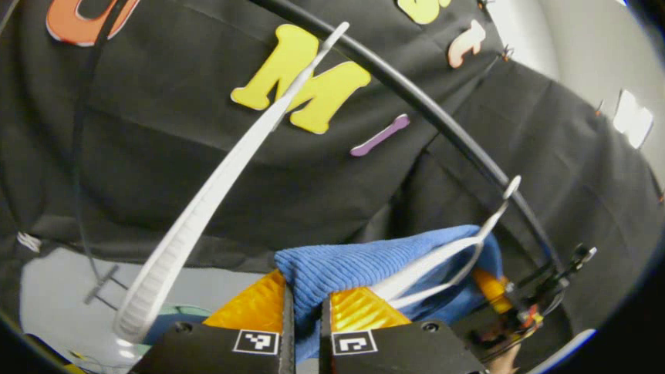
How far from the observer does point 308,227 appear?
3.755 feet

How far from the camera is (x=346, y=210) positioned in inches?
44.69

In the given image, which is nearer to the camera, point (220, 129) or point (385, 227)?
point (220, 129)

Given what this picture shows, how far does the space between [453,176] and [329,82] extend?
681mm

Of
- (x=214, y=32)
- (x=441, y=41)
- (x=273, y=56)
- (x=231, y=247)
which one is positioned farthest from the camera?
(x=231, y=247)

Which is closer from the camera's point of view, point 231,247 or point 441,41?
point 441,41

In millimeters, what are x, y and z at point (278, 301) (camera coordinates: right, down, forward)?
(-23, 62, 103)

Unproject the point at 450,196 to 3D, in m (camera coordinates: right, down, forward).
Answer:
(0.503, 0.055, 0.966)

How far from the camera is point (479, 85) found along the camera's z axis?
913mm

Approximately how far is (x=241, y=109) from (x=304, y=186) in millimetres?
428

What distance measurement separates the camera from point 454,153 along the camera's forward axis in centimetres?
96.8

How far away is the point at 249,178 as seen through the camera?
78.6 centimetres

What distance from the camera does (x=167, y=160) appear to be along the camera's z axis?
23.71 inches

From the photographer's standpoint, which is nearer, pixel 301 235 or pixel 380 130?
pixel 380 130

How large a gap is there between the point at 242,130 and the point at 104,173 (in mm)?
480

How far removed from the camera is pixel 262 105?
1.995 feet

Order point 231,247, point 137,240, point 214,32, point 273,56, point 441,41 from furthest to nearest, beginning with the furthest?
point 231,247, point 137,240, point 441,41, point 273,56, point 214,32

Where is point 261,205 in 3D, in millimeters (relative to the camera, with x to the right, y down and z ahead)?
(-272, 84, 917)

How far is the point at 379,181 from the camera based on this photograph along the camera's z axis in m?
1.070

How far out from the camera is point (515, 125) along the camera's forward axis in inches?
32.41

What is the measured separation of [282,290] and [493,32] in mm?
1211

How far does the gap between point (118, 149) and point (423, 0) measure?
1019 millimetres

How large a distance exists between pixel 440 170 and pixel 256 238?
89.1cm
